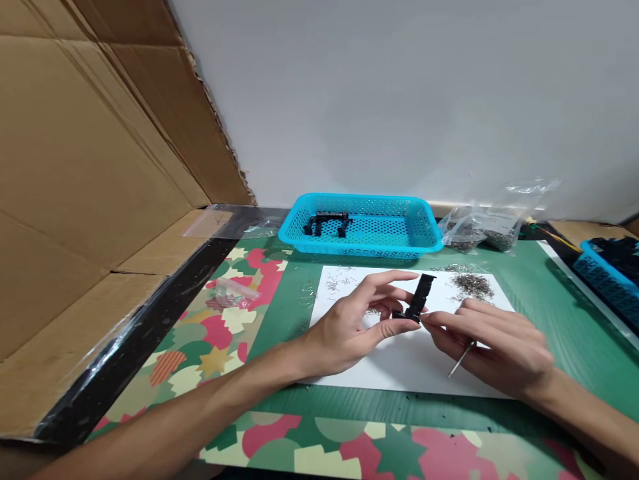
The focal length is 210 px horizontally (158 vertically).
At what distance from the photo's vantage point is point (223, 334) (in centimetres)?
30.2

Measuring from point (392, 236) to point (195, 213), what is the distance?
0.46 metres

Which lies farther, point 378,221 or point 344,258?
point 378,221

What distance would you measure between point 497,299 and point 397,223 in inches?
10.30

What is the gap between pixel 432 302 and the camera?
321 mm

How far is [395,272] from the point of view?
0.20 m

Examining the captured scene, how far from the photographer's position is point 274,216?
0.52m

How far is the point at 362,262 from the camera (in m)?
0.39

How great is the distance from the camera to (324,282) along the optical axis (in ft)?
1.17

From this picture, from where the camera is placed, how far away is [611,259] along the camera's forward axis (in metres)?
0.27

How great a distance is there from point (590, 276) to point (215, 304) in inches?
23.76

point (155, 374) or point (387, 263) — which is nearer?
point (155, 374)

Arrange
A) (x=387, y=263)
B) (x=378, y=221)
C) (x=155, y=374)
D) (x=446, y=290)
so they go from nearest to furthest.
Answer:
(x=155, y=374)
(x=446, y=290)
(x=387, y=263)
(x=378, y=221)

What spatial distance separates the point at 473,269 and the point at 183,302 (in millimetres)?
481

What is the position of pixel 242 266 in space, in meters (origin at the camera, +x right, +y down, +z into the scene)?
(-0.134, 0.062, 0.399)

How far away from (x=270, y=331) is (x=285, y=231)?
0.21 meters

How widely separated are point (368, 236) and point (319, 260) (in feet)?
0.42

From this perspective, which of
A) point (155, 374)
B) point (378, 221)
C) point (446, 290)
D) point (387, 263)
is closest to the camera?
point (155, 374)

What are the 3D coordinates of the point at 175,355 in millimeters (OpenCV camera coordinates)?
(-174, 189, 288)

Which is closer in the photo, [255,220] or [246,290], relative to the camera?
[246,290]

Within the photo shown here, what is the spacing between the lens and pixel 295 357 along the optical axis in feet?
0.67

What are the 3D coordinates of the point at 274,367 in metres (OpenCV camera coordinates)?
(-0.040, 0.155, 0.203)

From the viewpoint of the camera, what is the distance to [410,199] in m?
0.46
